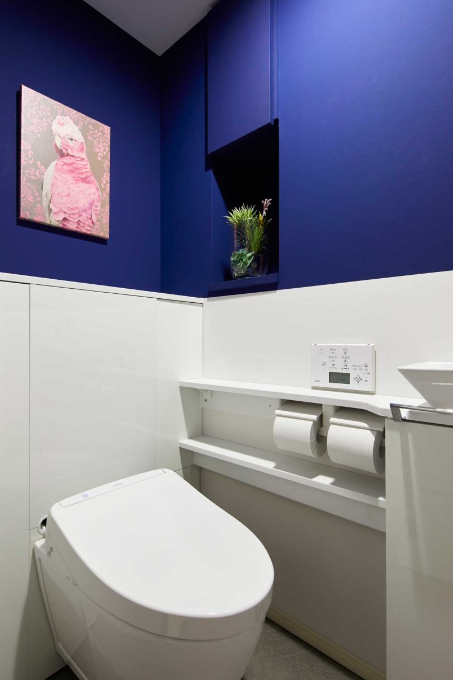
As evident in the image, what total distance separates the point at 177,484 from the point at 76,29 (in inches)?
74.1

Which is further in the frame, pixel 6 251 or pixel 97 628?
pixel 6 251

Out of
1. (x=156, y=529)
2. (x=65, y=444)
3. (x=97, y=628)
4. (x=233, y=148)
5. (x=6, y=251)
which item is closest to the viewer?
(x=97, y=628)

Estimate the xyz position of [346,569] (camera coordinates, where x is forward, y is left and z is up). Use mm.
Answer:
(1056, -370, -708)

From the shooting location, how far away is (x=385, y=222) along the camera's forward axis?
103 centimetres

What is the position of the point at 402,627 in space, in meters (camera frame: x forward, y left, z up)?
(0.79, -0.41, -0.66)

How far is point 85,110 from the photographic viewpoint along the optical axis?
4.86 ft

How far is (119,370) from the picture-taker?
119cm

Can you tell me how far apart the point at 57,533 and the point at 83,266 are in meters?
1.04

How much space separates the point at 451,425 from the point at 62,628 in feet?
3.66

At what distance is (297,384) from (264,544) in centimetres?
62

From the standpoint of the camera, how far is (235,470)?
130 cm

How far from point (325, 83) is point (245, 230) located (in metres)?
0.55

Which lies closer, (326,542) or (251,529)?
(326,542)

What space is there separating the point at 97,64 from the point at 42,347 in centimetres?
136

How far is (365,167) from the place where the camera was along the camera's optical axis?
42.2 inches

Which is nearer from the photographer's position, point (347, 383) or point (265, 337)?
point (347, 383)

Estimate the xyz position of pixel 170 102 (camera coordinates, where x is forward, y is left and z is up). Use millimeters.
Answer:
(1742, 284, 1211)

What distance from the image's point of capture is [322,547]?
111 cm

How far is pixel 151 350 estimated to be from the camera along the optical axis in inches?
51.0

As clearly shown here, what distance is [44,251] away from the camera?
1.35m

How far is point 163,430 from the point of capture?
4.42 feet

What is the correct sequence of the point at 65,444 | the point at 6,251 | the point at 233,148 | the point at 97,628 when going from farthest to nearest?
the point at 233,148 > the point at 6,251 > the point at 65,444 > the point at 97,628
